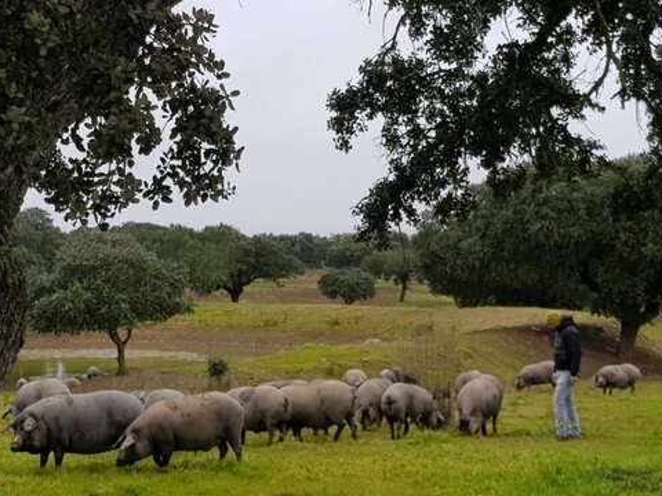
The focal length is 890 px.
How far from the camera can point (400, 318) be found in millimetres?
54156

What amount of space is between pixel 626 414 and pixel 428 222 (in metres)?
28.2

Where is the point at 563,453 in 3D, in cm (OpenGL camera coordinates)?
(373, -331, -1421)

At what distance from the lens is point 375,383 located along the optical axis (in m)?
20.4

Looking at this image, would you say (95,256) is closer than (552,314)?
No

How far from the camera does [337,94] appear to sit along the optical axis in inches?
561

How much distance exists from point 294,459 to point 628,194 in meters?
7.09

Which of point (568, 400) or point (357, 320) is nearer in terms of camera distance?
point (568, 400)

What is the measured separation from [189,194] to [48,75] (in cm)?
156

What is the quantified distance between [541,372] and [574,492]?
2225 cm

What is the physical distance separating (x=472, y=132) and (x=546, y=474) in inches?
196

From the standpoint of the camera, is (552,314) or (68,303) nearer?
(552,314)

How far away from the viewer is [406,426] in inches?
743

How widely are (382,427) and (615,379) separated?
13.7 meters

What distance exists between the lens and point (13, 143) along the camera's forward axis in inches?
244

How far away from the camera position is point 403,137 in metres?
14.0

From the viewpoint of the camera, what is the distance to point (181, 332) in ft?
202

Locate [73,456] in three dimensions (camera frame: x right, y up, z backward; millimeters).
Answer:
(-4645, -3774, -16052)

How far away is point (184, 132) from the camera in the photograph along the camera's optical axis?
731 cm

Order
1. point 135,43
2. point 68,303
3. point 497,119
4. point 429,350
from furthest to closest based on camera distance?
point 68,303 → point 429,350 → point 497,119 → point 135,43

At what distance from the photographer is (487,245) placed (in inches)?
1767

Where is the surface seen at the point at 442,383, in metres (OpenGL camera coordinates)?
(3.07, -3.75, -24.46)

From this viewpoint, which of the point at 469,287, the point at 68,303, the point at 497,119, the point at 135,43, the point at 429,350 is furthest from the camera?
the point at 469,287
